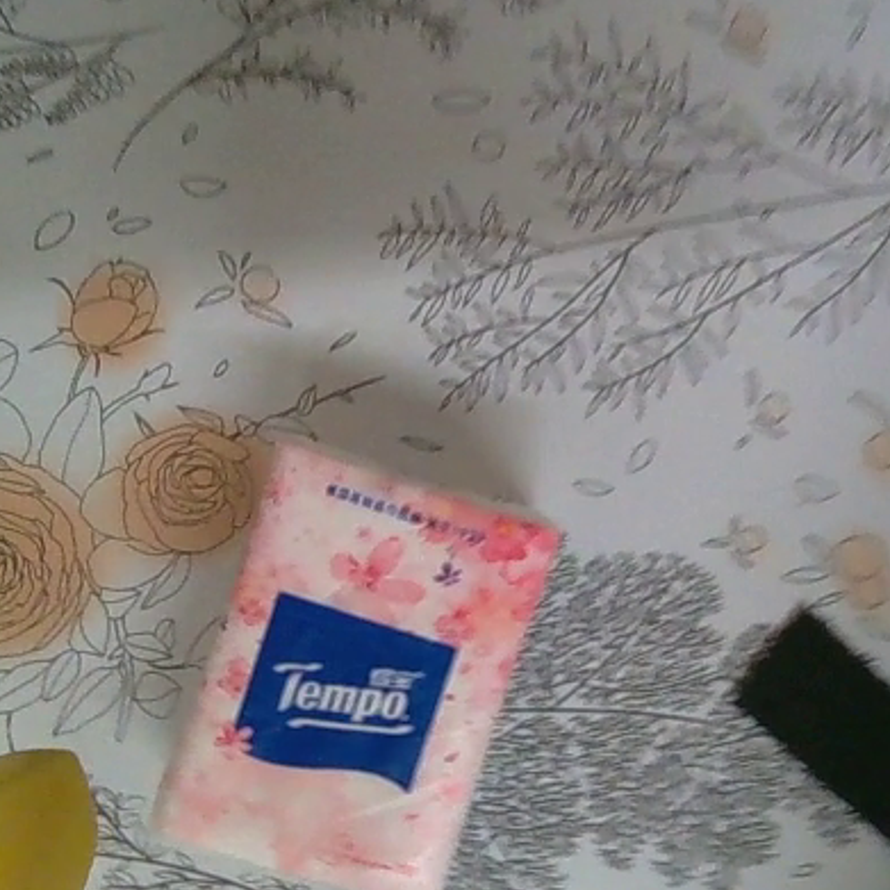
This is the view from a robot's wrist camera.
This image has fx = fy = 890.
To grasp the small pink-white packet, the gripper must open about 5 centimeters.
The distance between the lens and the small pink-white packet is 15 centimeters.
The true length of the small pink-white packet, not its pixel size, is 7 centimeters.
